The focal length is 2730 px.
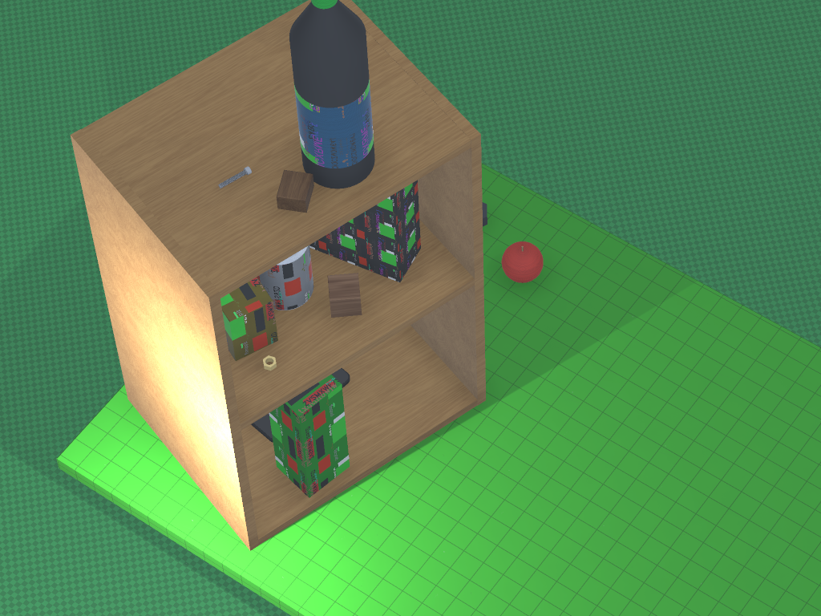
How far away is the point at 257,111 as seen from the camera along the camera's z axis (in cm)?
336.1

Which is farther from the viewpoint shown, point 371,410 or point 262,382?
point 371,410

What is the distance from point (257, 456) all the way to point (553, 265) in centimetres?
52.8

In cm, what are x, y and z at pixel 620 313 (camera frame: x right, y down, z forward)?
(30.0, 0.7, 389.8)

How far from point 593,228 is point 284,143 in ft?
2.561

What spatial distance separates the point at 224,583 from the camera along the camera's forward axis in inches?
176.57

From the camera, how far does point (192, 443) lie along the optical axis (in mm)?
3658

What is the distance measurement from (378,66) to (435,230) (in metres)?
0.289

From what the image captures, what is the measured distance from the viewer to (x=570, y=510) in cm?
371.6

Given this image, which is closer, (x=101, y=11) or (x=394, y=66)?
(x=394, y=66)

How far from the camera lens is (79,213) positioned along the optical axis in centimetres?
492.5

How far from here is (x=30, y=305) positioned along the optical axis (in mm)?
4814

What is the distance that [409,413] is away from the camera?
3.796 metres

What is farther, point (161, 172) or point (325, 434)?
point (325, 434)

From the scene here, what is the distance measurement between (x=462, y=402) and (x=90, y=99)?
1.524 metres

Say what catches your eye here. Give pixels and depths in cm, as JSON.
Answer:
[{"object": "block", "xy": [295, 191], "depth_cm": 325.6}, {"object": "bolt", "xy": [236, 176], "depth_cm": 329.6}]

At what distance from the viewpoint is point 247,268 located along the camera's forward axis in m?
3.227

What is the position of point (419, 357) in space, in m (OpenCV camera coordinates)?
(0.013, 0.069, 3.849)
